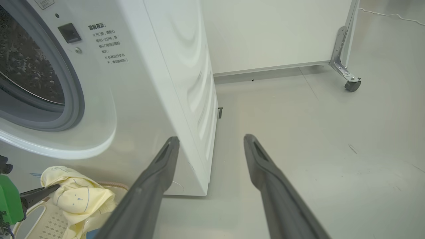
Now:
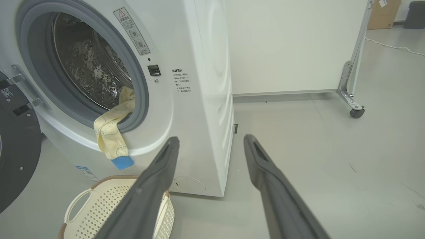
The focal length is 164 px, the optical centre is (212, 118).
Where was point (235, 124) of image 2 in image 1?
[219, 107]
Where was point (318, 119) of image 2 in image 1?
[311, 95]
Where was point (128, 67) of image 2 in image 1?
[33, 33]
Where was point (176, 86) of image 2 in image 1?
[104, 54]
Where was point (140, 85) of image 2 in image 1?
[60, 62]
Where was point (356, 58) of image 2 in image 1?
[350, 23]
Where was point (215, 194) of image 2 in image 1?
[197, 193]
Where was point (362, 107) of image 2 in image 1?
[358, 79]
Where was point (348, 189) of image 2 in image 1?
[349, 173]
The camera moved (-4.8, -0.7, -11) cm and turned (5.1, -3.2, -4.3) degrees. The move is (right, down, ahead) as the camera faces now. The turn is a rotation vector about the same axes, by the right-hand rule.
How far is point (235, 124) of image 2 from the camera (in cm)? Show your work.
In image 1: (219, 107)
Lens distortion: small
Corrected for the turn = (219, 107) rotated by (-5.1, 3.2, 4.3) degrees = (228, 122)
Parallax in x = 228 - 235 = -7 px, too small to triangulate
Estimated depth ≈ 91.8 cm
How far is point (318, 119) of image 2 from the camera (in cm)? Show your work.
In image 1: (311, 95)
Lens distortion: small
Corrected for the turn = (311, 95) rotated by (-5.1, 3.2, 4.3) degrees = (324, 117)
Parallax in x = 324 - 318 = 6 px, too small to triangulate
Estimated depth ≈ 84.8 cm
